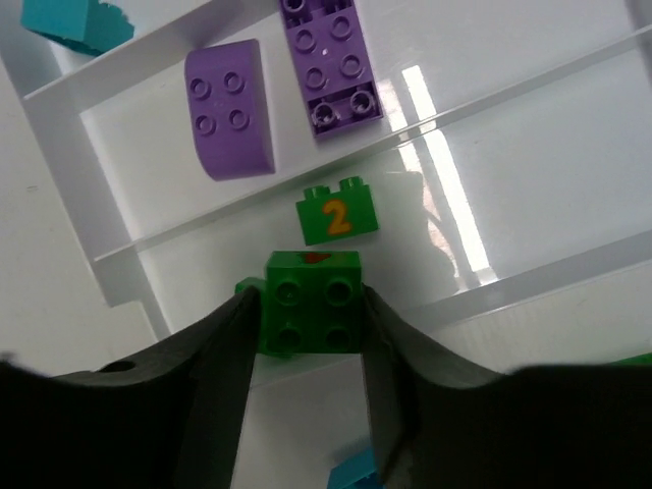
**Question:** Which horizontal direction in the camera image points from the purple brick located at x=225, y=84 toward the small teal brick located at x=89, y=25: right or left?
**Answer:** left

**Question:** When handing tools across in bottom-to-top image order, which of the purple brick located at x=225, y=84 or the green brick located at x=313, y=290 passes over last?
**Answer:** the purple brick

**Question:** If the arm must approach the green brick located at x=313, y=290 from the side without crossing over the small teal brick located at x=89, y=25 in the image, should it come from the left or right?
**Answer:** right

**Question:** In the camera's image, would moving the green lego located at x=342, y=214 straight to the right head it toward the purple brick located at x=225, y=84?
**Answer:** no

